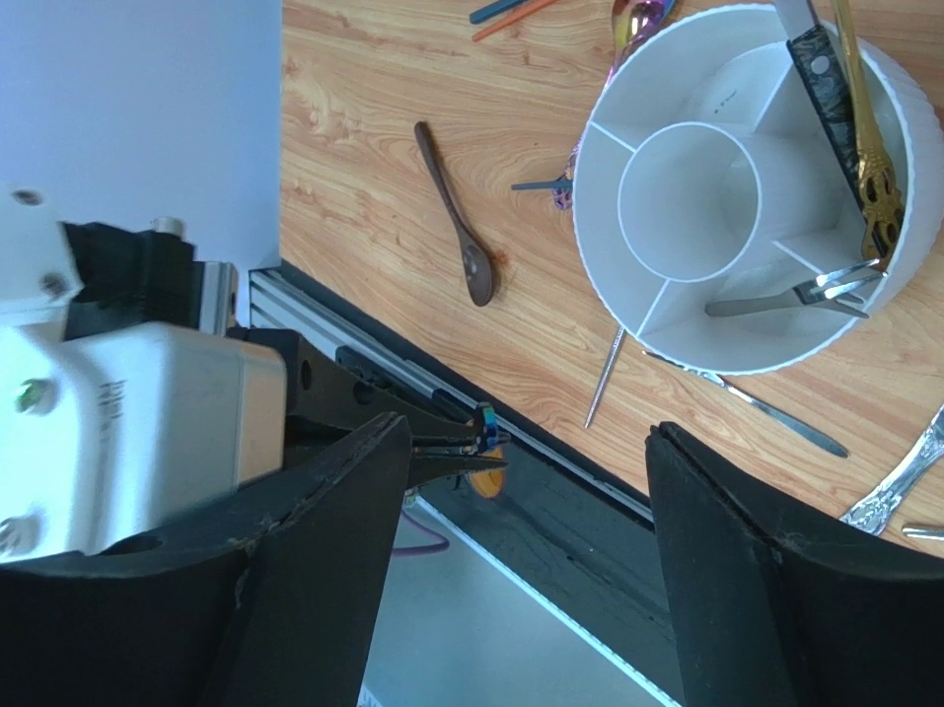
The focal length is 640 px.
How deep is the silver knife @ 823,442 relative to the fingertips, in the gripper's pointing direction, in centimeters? About 10 centimeters.
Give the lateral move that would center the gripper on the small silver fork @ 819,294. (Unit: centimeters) Right 11 centimeters.
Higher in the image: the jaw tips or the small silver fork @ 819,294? The small silver fork @ 819,294.
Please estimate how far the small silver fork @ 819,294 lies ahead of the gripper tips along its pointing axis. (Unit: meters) About 0.09 meters.
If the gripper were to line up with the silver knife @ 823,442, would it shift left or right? Right.
